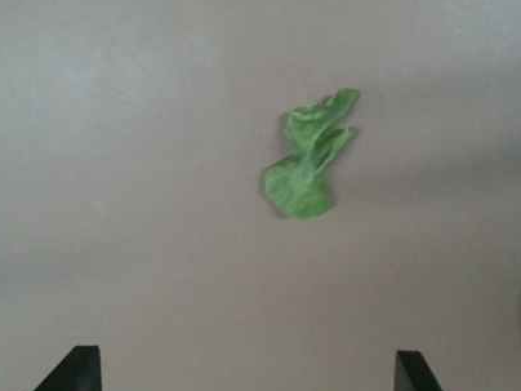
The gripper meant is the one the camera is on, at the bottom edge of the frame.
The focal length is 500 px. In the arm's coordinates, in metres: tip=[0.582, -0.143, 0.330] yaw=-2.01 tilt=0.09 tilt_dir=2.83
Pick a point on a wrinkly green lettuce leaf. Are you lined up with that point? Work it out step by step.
Wrinkly green lettuce leaf: pixel (294, 180)
Spot straight below the gripper: (265, 191)
Offset right in the image ≈ 0.027 m
Offset up in the image ≈ 0.013 m
Image right, in the arm's axes = (cos(yaw), sin(yaw)) = (cos(-2.01), sin(-2.01)) = (-0.425, -0.905)
Image up, in the arm's axes = (-sin(yaw), cos(yaw)) = (0.905, -0.425)
Move = offset right × image right + offset up × image up = 0.027 × (-0.425, -0.905) + 0.013 × (0.905, -0.425) = (0.000, -0.030) m
Target = tip + move = (0.582, -0.143) + (0.000, -0.030) = (0.582, -0.173) m
Length of the move = √(0.000² + (-0.030)²) = 0.030 m
Lined up (within 0.02 m)? 0.030 ≥ 0.02, so no
